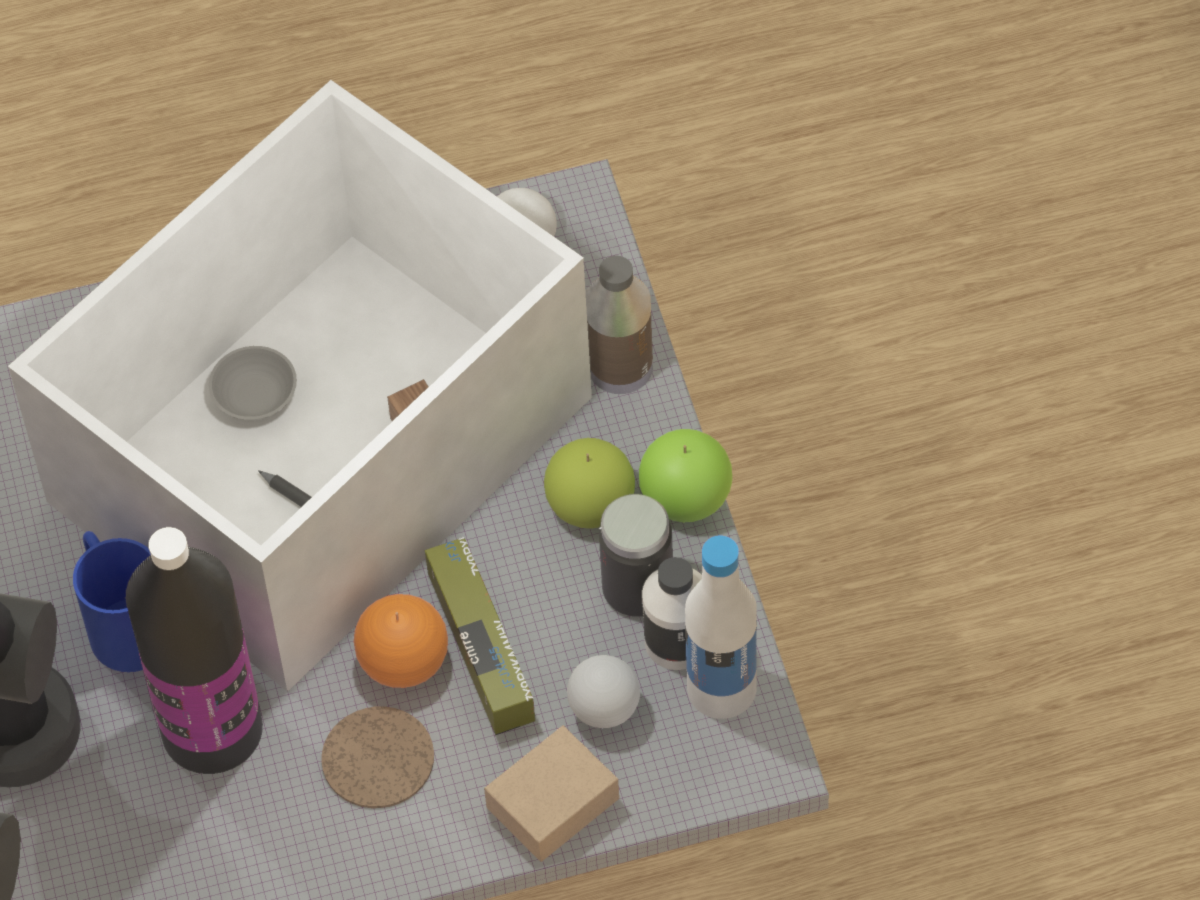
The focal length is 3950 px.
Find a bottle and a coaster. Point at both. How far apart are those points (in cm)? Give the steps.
Bottle: pixel (619, 328), depth ≈ 349.9 cm
Coaster: pixel (377, 757), depth ≈ 339.1 cm
Difference in the image plane ≈ 42.6 cm
Depth difference = 349.9 − 339.1 = 10.8 cm
Total distance = √(difference in the image plane² + depth difference²) = √(42.6² + 10.8²) = 43.9 cm
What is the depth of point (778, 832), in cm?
408.3
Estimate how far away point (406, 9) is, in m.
4.681
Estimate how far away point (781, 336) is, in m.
4.414
